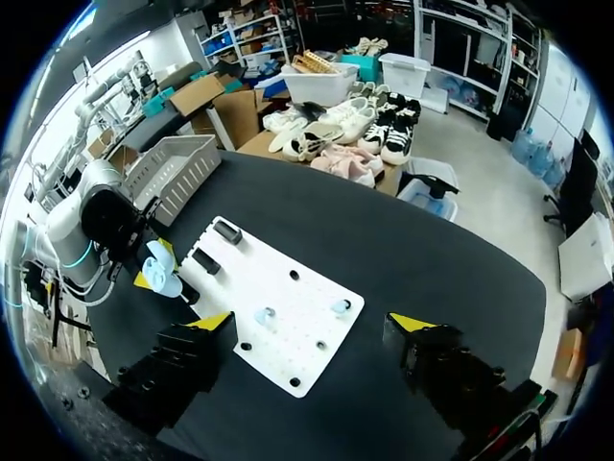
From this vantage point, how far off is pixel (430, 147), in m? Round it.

Somewhere near 1.45 m.

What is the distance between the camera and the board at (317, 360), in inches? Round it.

About 9 in.

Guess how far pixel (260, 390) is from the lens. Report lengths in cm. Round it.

Depth: 21 cm.

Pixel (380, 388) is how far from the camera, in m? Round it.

Close to 0.19 m.

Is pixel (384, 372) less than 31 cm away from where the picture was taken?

Yes

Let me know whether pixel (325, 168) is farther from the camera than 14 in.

Yes

